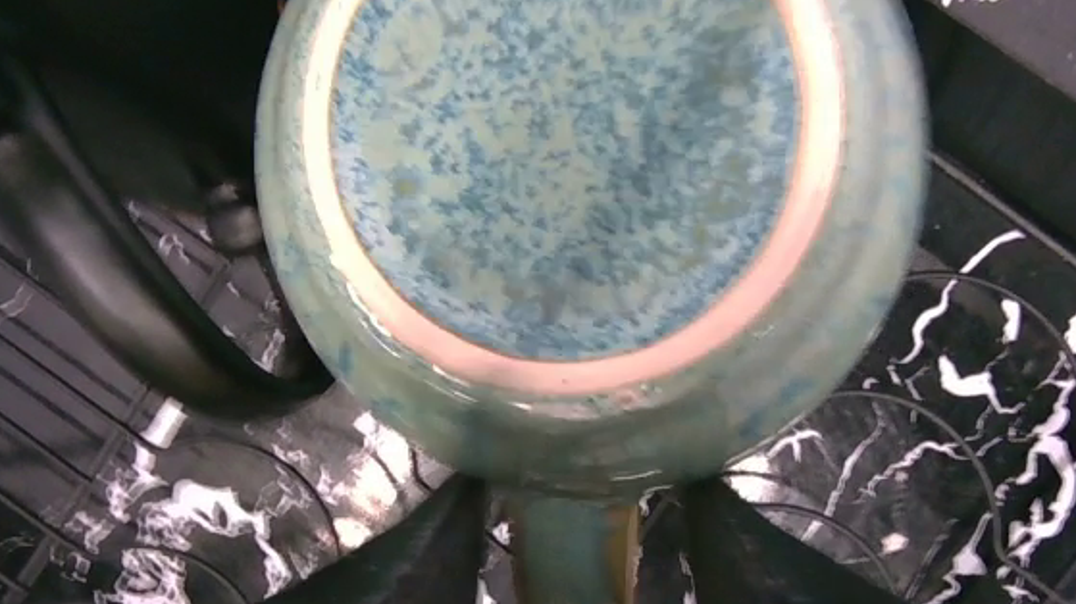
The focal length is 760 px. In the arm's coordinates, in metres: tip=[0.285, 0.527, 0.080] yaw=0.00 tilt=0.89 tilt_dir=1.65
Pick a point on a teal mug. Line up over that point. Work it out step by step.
Teal mug: pixel (591, 166)
Spot straight below the gripper: (583, 485)
Error right in the picture ~ 0.008 m
Error up in the picture ~ 0.043 m
Picture right, in the arm's axes = (cos(yaw), sin(yaw)) = (cos(0.00), sin(0.00)) = (1.000, 0.000)
Picture up, in the arm's axes = (-sin(yaw), cos(yaw)) = (0.000, 1.000)
Move = error right * picture right + error up * picture up = 0.008 * (1.000, 0.000) + 0.043 * (0.000, 1.000) = (0.008, 0.043) m
New position = tip + move = (0.285, 0.527) + (0.008, 0.043) = (0.293, 0.570) m
Distance to move = sqrt(0.008**2 + 0.043**2) = 0.044 m
Lined up to begin with (within 0.02 m)? 0.044 >= 0.02, so no
